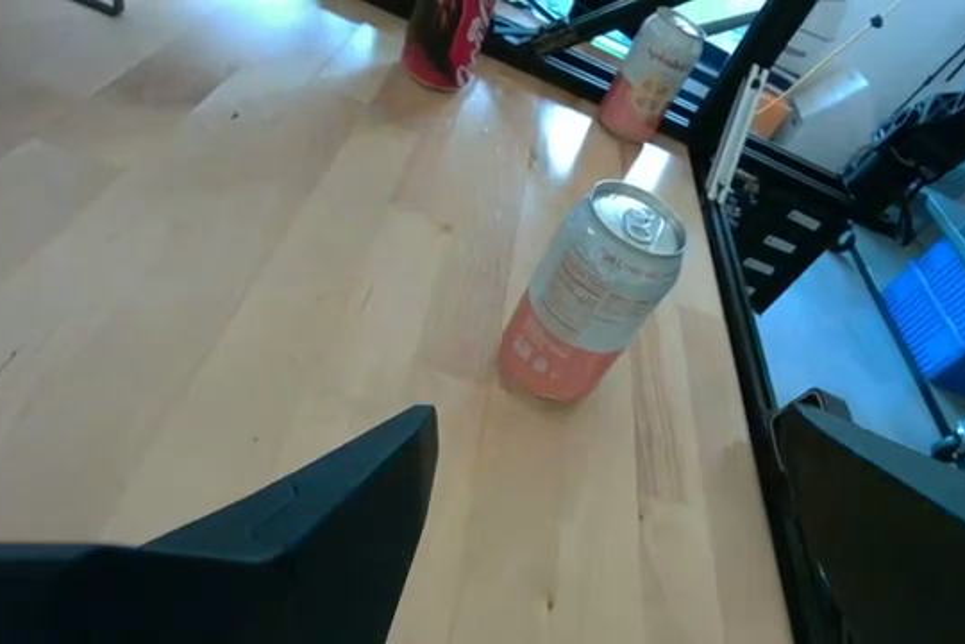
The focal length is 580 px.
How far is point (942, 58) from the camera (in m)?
2.982
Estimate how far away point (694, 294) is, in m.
0.485
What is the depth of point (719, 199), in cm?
61.8
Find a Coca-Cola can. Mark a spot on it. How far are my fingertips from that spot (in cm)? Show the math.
Where the fingertips would meet: at (604, 429), depth ≈ 11.0 cm
Coca-Cola can: at (447, 25), depth ≈ 48.6 cm
Forward = object depth - fingertip depth = 48.6 - 11.0 = 37.6 cm
Right of the fingertips ≈ -9.7 cm
Down from the fingertips ≈ -27.4 cm
Straight-line distance = sqrt(forward^2 + right^2 + down^2) = sqrt(37.6^2 + (-9.7)^2 + (-27.4)^2) = 47.5 cm
